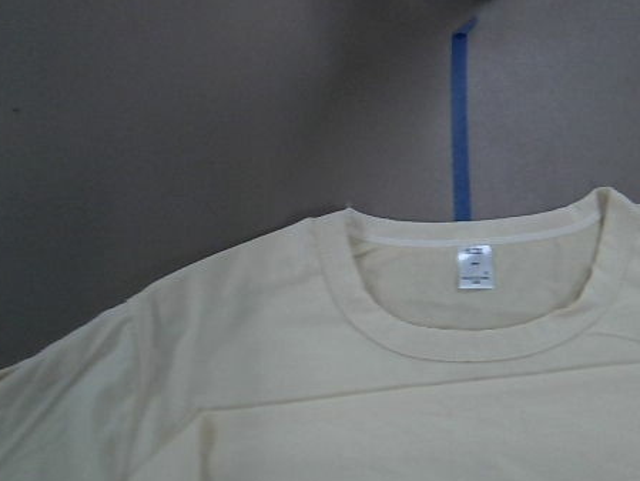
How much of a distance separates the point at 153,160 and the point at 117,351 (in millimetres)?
118

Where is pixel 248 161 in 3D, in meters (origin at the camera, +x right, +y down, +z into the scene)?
(-0.044, -0.048, 0.403)

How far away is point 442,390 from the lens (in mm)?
363

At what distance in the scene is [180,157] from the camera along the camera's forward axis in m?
0.403

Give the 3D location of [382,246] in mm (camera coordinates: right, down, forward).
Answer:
(37, 3, 388)

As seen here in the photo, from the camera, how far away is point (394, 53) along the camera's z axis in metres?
0.428

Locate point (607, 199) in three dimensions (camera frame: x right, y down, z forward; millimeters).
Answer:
(170, -24, 396)

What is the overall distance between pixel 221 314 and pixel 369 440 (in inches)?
4.24

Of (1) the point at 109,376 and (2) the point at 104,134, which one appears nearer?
(1) the point at 109,376

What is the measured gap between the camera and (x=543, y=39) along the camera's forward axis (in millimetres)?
434

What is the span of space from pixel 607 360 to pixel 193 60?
12.09 inches

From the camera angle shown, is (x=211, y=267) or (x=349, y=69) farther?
(x=349, y=69)

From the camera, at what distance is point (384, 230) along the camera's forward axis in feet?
1.284

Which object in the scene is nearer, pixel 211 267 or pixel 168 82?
pixel 211 267

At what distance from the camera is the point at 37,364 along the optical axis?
360mm

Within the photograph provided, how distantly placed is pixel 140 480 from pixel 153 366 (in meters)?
0.061

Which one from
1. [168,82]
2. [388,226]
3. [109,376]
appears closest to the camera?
[109,376]

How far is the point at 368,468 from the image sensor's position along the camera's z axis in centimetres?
35.0

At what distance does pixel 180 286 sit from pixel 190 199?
0.055 m

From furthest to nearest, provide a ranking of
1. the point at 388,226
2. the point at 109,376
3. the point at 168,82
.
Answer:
the point at 168,82 > the point at 388,226 > the point at 109,376

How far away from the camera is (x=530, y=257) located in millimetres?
388

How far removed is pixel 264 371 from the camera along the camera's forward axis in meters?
0.363

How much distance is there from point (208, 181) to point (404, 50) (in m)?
0.151
